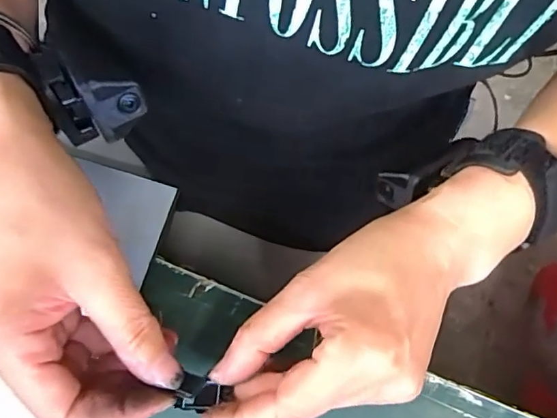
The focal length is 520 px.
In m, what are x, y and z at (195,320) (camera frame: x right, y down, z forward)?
(-0.046, 0.062, 0.285)

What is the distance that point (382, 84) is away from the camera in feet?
0.895

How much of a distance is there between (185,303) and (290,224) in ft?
0.588

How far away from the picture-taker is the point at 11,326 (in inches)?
7.48

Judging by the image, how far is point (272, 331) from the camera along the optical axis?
0.737 feet

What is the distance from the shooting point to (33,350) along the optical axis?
19.4cm

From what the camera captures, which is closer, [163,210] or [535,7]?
[535,7]

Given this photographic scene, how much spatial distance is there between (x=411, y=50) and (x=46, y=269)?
182 mm

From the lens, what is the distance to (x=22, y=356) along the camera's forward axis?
0.625ft

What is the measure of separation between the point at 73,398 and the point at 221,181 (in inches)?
10.27

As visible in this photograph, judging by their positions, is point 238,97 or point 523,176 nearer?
point 523,176

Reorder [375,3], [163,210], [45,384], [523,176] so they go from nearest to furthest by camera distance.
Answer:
[45,384], [375,3], [523,176], [163,210]

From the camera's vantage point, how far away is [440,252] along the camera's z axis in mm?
232

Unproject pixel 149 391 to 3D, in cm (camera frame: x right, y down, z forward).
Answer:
(-5.5, 7.7, 21.4)

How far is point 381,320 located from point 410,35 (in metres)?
0.125

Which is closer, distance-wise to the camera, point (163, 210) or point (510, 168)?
point (510, 168)

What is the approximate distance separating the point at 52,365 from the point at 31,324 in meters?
0.018

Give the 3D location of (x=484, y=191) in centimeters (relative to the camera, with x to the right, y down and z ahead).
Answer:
(9.8, -0.7, 24.7)

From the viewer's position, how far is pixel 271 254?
1.418ft

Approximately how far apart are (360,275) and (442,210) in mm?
55

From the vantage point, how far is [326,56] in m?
0.258

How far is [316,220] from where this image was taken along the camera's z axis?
453 millimetres

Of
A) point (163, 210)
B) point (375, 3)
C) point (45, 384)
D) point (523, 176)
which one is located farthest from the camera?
point (163, 210)
